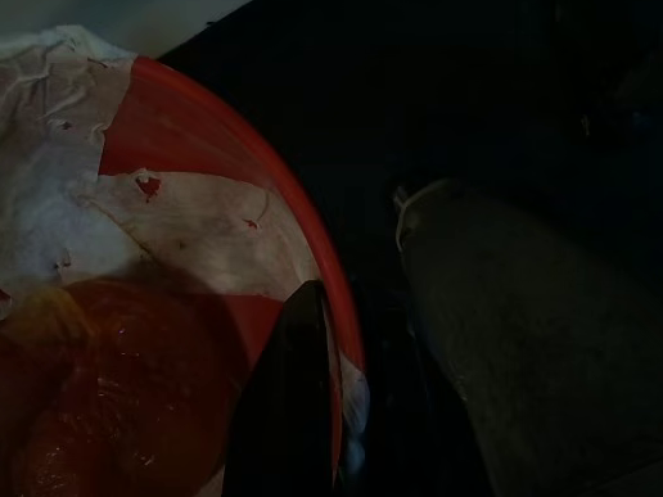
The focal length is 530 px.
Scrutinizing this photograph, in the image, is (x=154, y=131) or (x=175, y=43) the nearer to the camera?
(x=154, y=131)

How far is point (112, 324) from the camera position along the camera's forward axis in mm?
151

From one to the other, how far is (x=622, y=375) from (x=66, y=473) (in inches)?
5.20

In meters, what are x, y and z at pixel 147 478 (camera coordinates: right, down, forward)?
(-0.050, 0.062, 0.139)

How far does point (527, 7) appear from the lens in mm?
592

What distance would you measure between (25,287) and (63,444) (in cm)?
4.6

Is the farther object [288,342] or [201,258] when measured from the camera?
[201,258]

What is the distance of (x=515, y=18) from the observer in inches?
23.43

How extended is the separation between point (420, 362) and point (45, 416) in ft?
0.37

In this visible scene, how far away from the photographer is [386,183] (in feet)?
1.99

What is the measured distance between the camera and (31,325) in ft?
0.48

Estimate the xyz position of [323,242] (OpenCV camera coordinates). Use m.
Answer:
(-0.001, -0.001, 0.084)

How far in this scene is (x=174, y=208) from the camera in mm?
133

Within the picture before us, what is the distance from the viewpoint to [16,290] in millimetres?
147

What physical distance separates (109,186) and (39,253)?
1.16 inches

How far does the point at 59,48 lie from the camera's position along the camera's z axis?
0.299ft

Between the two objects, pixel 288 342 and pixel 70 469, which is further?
pixel 70 469

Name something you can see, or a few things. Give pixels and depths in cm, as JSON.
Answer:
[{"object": "red bowl", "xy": [172, 130], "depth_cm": 11.3}]
